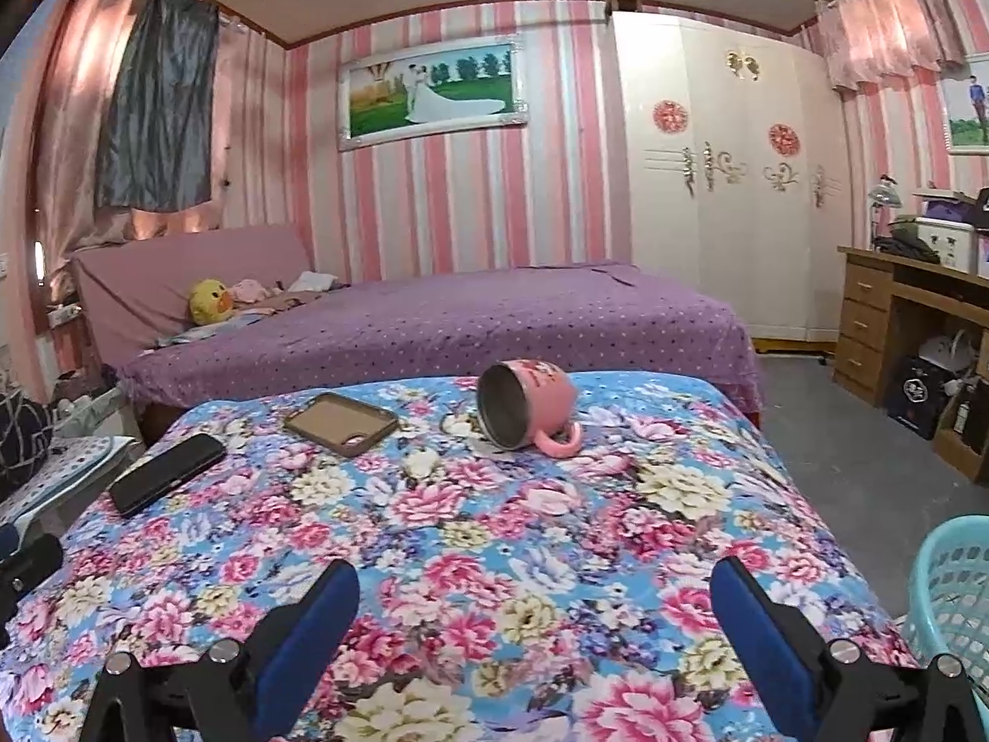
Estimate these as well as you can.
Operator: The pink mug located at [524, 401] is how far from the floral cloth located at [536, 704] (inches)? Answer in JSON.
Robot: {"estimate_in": 9.5}
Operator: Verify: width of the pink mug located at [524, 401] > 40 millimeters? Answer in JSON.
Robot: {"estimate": true}
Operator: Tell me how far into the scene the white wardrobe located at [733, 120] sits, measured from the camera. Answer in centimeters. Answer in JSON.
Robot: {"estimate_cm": 184.8}
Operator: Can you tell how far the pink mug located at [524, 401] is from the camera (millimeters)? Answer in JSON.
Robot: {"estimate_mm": 360}
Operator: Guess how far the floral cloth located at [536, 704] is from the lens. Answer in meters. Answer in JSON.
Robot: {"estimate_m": 0.169}
